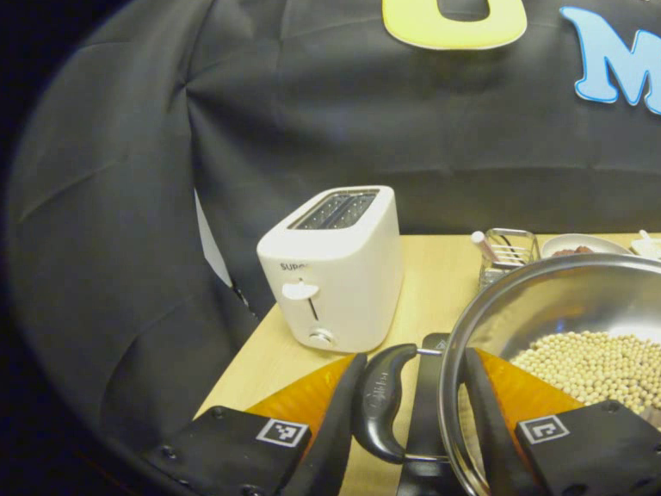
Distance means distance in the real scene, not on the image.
Tell me the distance between the spot at pixel column 259, row 167 and the spot at pixel column 262, row 46.
approx. 37.3 centimetres

Measured from the camera, is the spot at pixel column 588, row 304 farther than the spot at pixel column 259, row 167?
no

Please report the distance between the lens and the spot at pixel column 338, row 383.
approx. 11.7 centimetres

What is the depth value of the spot at pixel column 615, row 306?
approx. 15.1 centimetres

